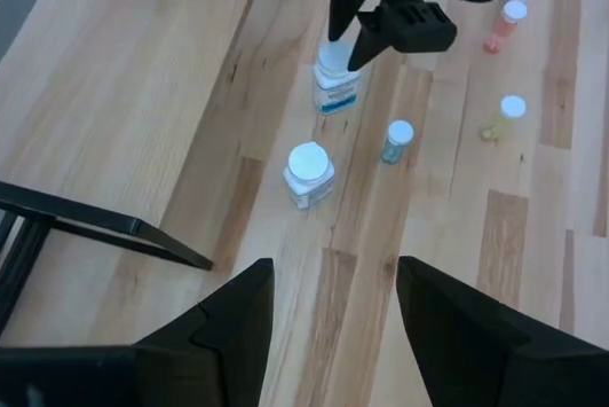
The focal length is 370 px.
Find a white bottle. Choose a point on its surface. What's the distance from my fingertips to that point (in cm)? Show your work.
Where the fingertips would meet: at (335, 275), depth ≈ 11.0 cm
White bottle: at (337, 80), depth ≈ 40.6 cm
Forward = object depth - fingertip depth = 40.6 - 11.0 = 29.6 cm
Right of the fingertips ≈ 3.0 cm
Down from the fingertips ≈ -16.1 cm
Distance = √(forward² + right² + down²) = √(29.6² + 3.0² + (-16.1)²) = 33.8 cm
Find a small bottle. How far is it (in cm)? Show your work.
Pixel: (309, 172)
Edge pixels: (287, 185), (331, 163)
Apparent span = √((331 - 287)² + (185 - 163)²) = 49 px
Real span ≈ 4.9 cm
Distance = focal length · real span / apparent span = 370 · 4.9 / 49 = 37.0 cm
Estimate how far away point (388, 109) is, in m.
0.47
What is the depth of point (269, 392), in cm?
38.2
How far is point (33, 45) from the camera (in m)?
0.33
